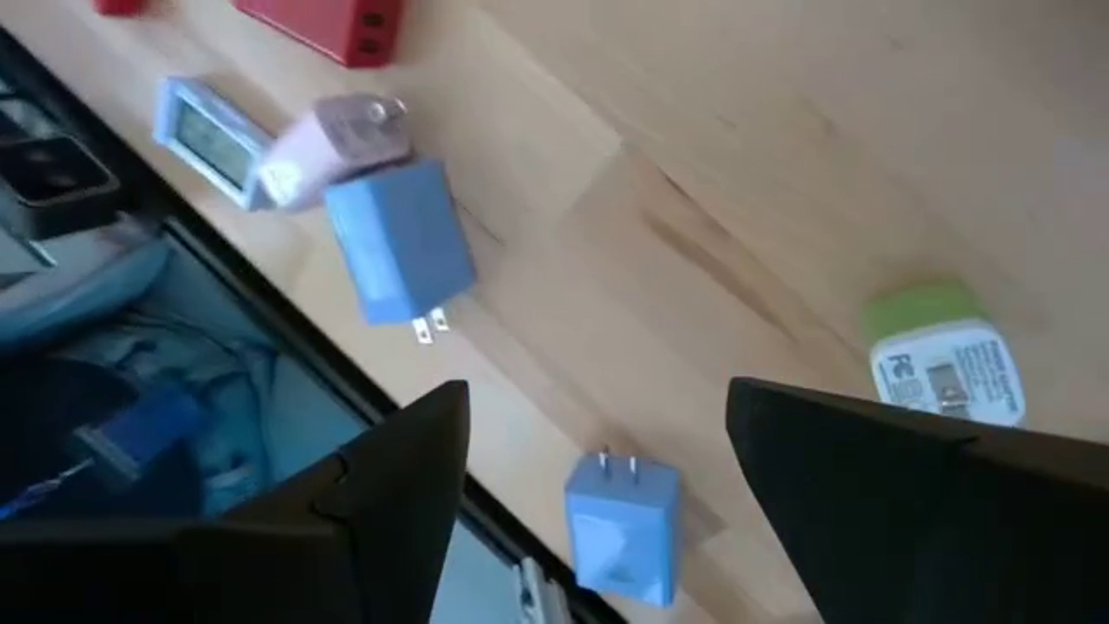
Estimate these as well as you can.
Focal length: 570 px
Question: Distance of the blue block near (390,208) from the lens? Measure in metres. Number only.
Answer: 0.203

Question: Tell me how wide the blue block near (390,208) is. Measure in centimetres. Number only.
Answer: 4.9

